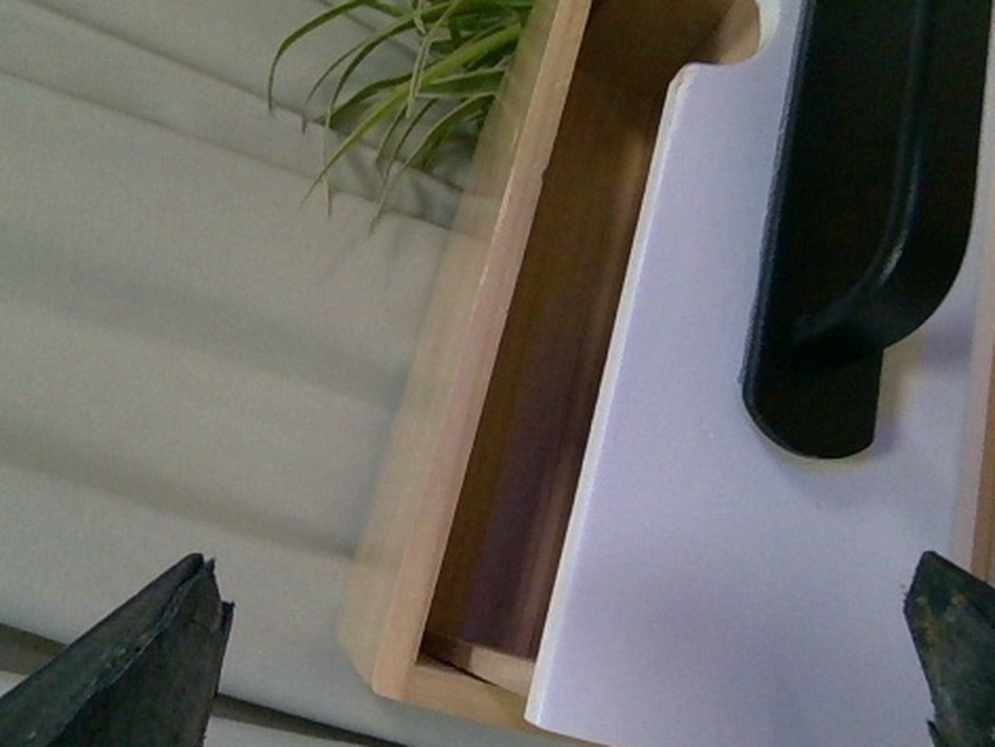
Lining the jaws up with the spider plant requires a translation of 1.1 cm to the left and 2.8 cm up.
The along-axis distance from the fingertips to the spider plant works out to 43.5 cm.
